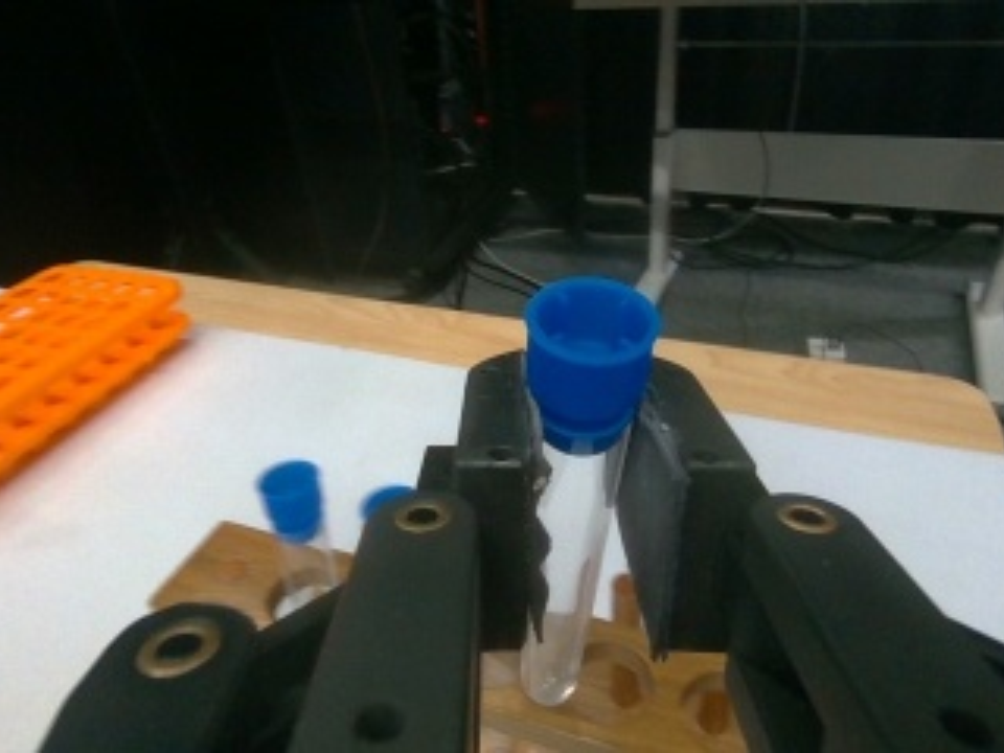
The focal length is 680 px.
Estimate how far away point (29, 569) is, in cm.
32.8
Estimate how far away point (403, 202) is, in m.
1.616
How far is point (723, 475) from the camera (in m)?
0.072
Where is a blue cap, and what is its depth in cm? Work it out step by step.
Position in the image: (290, 481)
Endpoints: (290, 462), (290, 541)
Span in the image = 541 − 462 = 79 px
True span ≈ 2.1 cm
Distance = focal length × true span / span in the image = 680 × 2.1 / 79 = 18.1 cm
